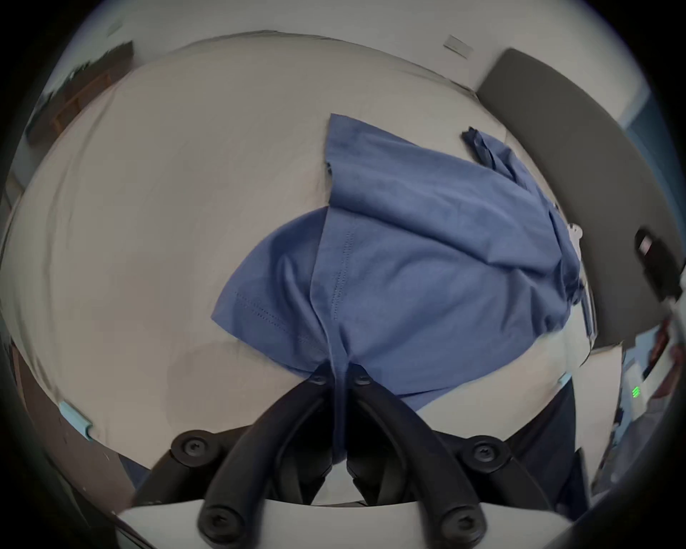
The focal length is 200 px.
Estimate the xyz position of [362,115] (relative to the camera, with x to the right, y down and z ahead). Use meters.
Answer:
(0.026, -0.214, 0.217)

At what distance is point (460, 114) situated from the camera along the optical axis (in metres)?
0.360

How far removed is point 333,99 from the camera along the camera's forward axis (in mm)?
218

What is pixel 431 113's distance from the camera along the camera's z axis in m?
0.293

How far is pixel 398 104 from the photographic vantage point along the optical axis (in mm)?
265

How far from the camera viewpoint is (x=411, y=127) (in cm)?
23.7

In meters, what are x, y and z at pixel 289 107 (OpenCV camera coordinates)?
(-0.070, -0.218, 0.199)

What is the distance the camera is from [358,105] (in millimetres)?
226

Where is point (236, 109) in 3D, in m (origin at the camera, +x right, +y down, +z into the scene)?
(-0.141, -0.219, 0.184)

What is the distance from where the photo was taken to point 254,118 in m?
0.187

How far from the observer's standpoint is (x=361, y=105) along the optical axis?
0.228 m

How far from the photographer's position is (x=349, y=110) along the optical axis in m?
0.216
